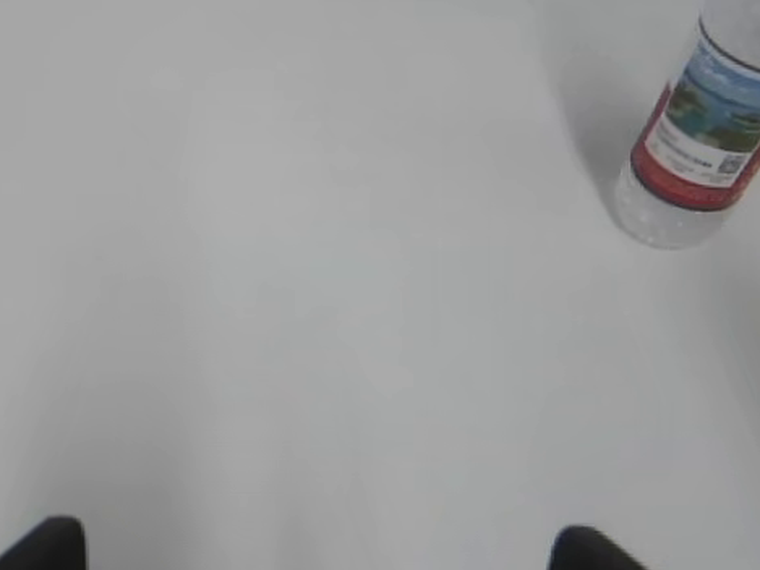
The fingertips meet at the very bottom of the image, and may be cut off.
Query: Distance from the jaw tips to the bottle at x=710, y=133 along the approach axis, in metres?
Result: 0.292 m.
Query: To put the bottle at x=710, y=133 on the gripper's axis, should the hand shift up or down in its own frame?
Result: Up.
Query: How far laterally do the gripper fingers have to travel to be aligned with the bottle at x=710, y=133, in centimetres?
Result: 18.6 cm right.
